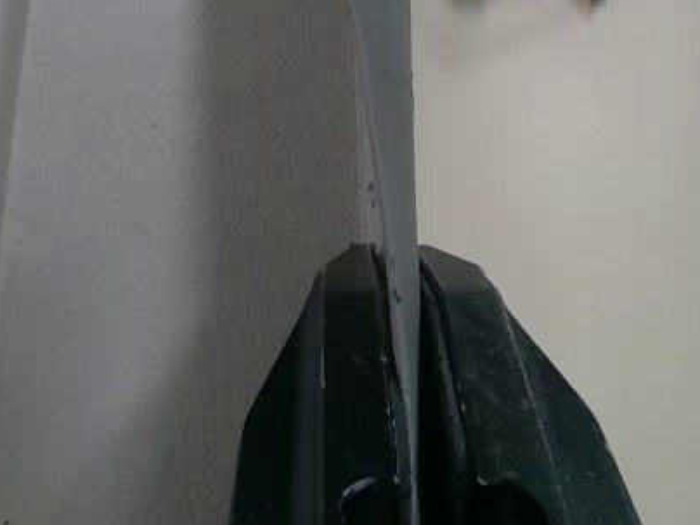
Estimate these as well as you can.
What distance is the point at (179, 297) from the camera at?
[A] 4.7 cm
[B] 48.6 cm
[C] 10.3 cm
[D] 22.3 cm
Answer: [C]
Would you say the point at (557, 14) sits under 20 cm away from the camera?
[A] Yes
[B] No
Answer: [A]
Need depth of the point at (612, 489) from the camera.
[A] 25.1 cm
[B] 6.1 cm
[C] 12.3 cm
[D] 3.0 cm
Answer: [B]
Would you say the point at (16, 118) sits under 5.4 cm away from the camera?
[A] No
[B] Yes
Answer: [A]
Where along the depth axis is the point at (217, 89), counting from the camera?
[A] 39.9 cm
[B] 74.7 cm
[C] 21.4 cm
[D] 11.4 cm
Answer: [D]
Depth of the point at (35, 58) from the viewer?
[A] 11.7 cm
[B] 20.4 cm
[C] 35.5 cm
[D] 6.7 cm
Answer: [A]
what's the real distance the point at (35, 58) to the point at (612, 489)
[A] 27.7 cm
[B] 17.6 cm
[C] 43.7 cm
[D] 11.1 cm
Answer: [D]
